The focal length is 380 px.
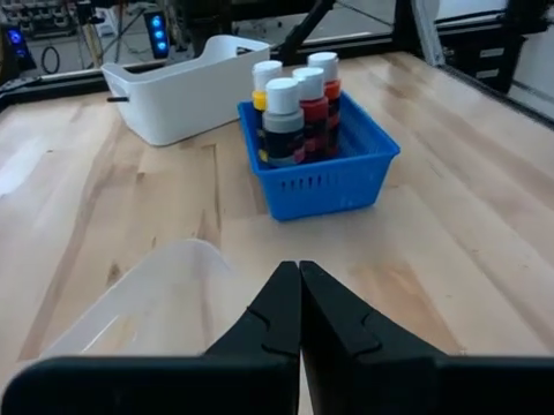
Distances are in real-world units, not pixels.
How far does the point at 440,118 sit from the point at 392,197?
0.604 ft

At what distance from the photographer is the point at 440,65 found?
621mm

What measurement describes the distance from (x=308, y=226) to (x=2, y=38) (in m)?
5.119

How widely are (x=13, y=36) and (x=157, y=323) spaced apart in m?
5.370

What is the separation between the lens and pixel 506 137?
1.331 feet

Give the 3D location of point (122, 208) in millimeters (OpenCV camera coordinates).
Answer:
(-148, 1, 353)

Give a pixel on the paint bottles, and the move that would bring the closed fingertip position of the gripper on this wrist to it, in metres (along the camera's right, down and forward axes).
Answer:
(294, 98), offset (0.007, -0.105, 0.184)

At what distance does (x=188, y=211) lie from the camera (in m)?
0.339

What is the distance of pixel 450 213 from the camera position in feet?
1.016

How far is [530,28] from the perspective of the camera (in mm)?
728

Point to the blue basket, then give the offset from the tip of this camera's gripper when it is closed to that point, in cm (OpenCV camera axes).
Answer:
(336,183), offset (3.9, -3.8, 18.3)

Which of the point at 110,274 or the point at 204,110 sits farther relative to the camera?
the point at 204,110

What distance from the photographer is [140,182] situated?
389mm

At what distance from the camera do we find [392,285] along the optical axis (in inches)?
9.95

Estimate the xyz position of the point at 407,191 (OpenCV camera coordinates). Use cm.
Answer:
(11.7, -1.4, 33.8)

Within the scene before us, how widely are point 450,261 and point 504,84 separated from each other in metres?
0.675

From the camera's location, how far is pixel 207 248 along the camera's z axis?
0.297 metres

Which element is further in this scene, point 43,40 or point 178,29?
point 43,40

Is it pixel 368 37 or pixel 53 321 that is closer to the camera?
pixel 53 321
